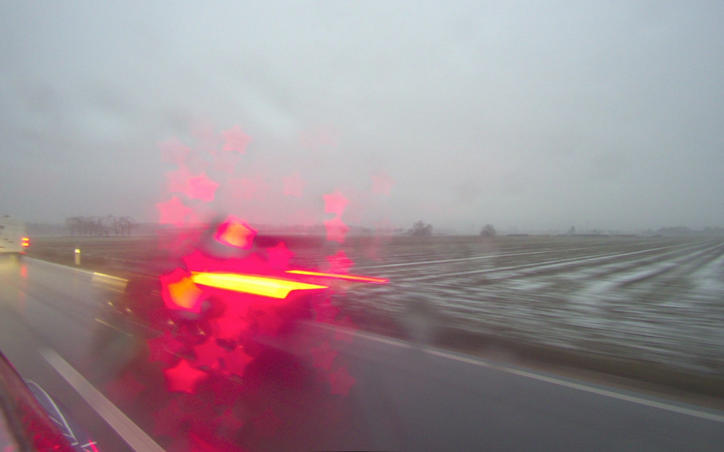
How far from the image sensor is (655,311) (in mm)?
12093

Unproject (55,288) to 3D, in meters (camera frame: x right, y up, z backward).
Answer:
(-8.36, -1.73, -10.45)

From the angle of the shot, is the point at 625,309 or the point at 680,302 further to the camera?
the point at 680,302

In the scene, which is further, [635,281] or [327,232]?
[635,281]

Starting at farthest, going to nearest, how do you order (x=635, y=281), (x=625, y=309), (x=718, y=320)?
(x=635, y=281) → (x=625, y=309) → (x=718, y=320)

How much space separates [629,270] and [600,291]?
1367cm

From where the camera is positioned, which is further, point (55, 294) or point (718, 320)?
point (718, 320)

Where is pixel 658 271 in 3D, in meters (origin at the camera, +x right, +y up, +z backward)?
(20.52, -3.12, -25.58)

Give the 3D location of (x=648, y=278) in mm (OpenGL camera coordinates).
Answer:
(17124, -3057, -22074)

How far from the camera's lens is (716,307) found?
41.8 ft

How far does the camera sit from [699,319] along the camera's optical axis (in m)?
11.2

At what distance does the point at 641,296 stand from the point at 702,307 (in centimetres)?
224

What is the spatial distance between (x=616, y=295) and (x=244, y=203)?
17.1 m

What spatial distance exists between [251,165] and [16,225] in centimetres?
2545

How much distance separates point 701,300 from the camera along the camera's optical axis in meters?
14.5

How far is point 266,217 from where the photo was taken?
11.4 ft

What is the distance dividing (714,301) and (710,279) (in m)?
9.76

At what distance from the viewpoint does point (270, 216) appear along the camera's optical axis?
3516mm

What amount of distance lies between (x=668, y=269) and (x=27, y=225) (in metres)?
41.3

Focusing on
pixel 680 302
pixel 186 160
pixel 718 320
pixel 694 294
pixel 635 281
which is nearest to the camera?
pixel 186 160

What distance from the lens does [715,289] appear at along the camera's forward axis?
17.4 m

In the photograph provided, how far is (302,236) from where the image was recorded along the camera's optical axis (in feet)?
11.1

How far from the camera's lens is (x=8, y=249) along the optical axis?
20.6 meters
